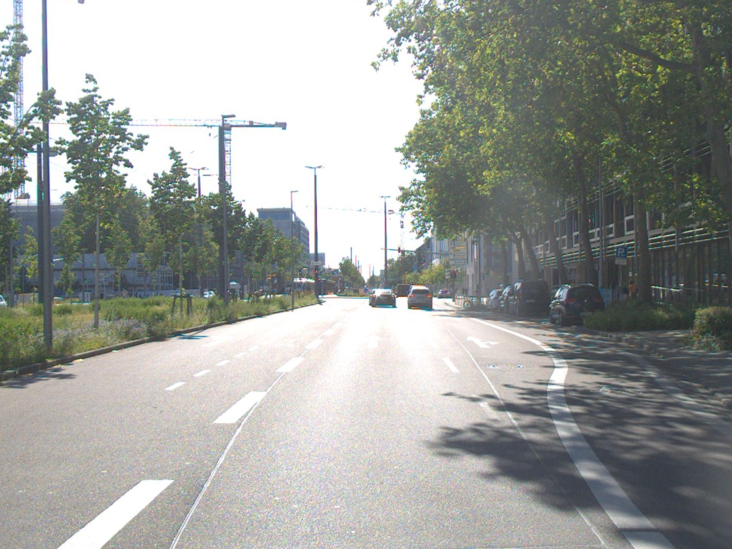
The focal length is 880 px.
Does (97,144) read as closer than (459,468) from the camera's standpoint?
No

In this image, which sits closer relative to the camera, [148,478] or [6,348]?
[148,478]

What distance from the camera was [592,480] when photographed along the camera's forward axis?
692cm

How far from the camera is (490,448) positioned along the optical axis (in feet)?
27.2

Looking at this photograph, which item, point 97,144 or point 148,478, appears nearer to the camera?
point 148,478

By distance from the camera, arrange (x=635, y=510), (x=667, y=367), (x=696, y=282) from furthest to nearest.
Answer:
(x=696, y=282) → (x=667, y=367) → (x=635, y=510)

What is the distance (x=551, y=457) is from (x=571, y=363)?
9515 millimetres

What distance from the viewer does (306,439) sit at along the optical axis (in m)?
8.84

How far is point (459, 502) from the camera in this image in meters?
6.25

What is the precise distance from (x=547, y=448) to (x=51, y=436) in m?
5.03

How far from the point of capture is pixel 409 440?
8.74m

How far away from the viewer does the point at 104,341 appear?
20199mm

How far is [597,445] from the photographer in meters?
8.44

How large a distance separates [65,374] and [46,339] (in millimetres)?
3354

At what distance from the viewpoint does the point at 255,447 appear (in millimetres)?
8440

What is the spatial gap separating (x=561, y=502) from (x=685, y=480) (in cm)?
135

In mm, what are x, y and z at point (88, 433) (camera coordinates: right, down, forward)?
(-2909, 1591, 9213)

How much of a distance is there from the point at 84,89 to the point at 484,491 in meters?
18.2

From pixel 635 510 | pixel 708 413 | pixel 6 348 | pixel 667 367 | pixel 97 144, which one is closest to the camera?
pixel 635 510

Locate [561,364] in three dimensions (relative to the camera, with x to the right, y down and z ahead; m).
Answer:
(3.83, 1.69, 17.12)

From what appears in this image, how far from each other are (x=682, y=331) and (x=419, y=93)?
10.0 m

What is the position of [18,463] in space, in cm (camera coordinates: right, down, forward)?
(-300, 156, 760)

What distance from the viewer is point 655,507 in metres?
6.15
